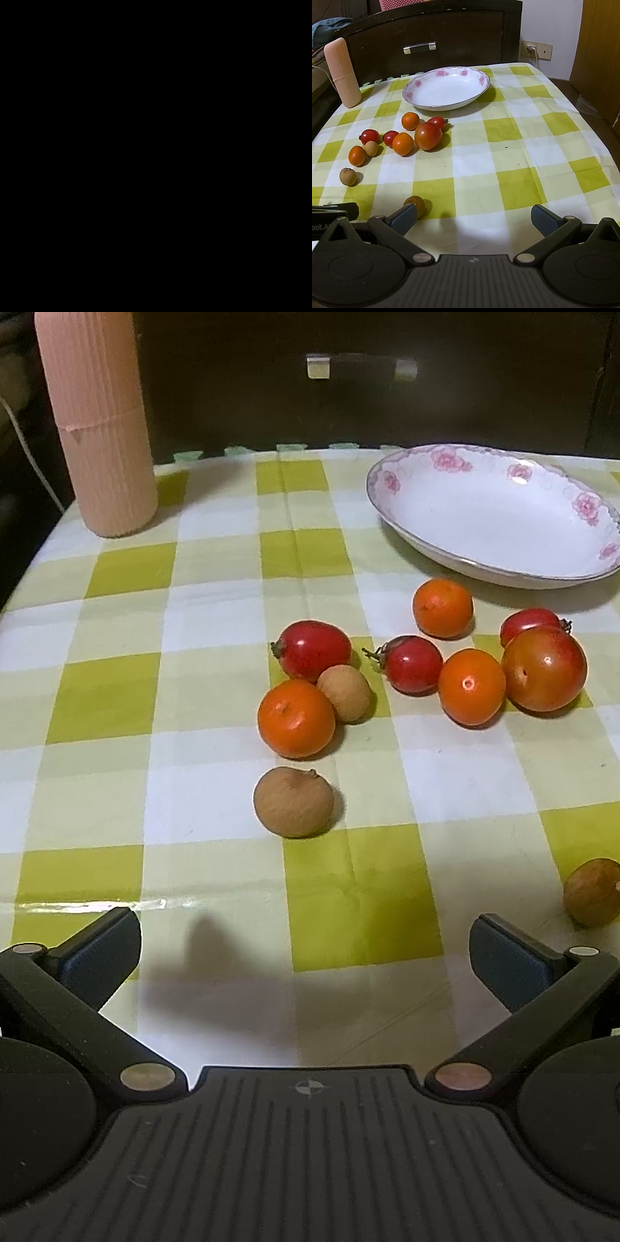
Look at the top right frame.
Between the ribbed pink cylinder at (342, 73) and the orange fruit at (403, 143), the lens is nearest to the orange fruit.
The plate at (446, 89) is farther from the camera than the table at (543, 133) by 104 millimetres.
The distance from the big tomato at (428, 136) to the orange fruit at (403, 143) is 40 millimetres.
